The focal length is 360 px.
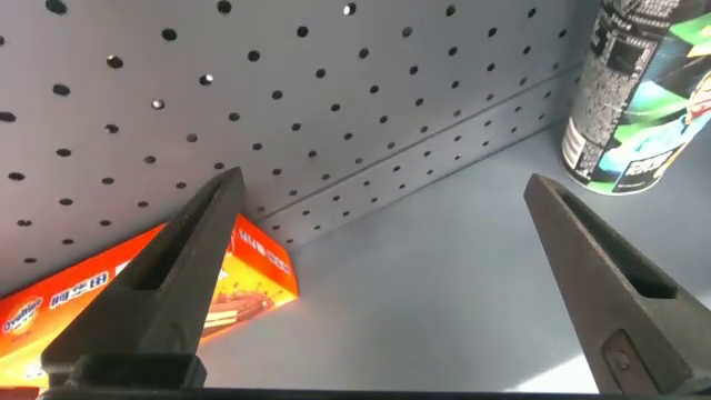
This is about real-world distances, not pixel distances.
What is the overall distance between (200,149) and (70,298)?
112 mm

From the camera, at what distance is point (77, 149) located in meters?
0.17

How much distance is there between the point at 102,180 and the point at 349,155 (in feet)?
0.46

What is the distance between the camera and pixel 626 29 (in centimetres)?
16.2

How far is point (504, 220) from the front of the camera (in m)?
0.28

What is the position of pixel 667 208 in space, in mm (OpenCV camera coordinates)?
(215, 3, 252)

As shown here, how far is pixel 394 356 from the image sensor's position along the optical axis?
0.24 meters

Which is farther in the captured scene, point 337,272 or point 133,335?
point 337,272

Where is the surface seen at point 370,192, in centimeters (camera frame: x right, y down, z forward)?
(1.1, -0.9, 28.1)

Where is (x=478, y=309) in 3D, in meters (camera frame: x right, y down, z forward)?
(0.082, 0.071, 0.246)

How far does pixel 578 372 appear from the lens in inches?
8.44

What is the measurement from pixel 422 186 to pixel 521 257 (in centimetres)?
9.2

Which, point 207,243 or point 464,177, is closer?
point 207,243

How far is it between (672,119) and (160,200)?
0.920ft

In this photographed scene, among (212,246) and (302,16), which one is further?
(302,16)

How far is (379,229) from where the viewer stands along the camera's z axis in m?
0.29

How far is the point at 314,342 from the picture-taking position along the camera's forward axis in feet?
0.84

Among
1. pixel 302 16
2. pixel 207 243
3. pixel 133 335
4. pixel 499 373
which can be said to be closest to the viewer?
pixel 133 335

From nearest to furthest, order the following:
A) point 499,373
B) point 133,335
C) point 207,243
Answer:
point 133,335 < point 207,243 < point 499,373

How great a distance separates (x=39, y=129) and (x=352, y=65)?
0.471 ft

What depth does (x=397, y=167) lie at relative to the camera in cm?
27.4

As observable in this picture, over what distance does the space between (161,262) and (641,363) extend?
10.5 centimetres

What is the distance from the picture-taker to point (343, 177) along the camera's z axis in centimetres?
25.7
